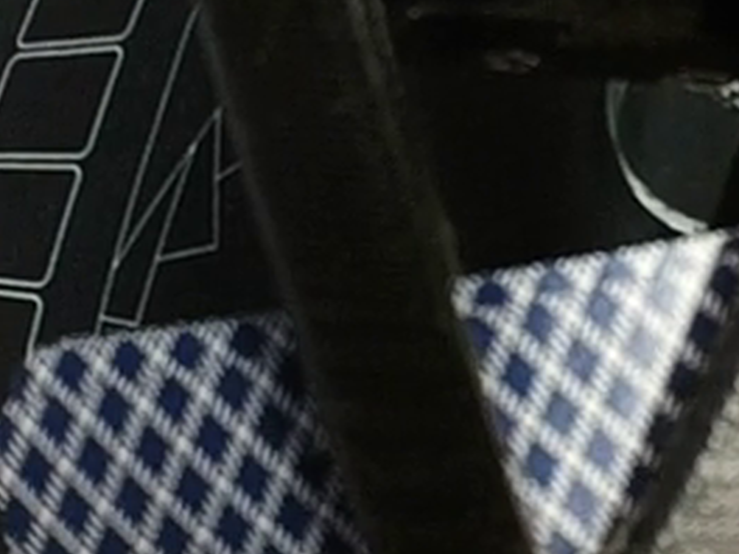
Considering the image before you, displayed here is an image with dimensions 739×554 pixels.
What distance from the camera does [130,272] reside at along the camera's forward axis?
221mm

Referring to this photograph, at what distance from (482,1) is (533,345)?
34mm

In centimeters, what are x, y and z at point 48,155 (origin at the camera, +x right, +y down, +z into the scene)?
(-8.8, -3.1, 24.6)

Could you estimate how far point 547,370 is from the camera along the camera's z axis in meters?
0.060

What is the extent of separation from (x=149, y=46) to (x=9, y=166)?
5.2 cm

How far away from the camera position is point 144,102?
0.783 feet

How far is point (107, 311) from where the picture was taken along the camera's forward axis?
0.721 feet

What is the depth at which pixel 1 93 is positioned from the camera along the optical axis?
0.264m

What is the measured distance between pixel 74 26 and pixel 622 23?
218mm

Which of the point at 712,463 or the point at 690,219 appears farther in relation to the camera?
the point at 690,219

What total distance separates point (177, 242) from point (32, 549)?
15.7cm

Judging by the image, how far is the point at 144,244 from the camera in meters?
0.222

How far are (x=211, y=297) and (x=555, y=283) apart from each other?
0.512ft

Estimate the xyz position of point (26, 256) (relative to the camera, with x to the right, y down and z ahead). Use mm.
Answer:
(-90, -4, 237)

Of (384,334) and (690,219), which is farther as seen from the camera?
(690,219)

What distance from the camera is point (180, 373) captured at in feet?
0.216

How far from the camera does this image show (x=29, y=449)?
0.066 metres

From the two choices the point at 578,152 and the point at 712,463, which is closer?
the point at 712,463

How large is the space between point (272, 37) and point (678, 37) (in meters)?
0.043

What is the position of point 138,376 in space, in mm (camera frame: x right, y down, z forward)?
(-17, 7, 66)

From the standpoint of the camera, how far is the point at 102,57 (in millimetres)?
251
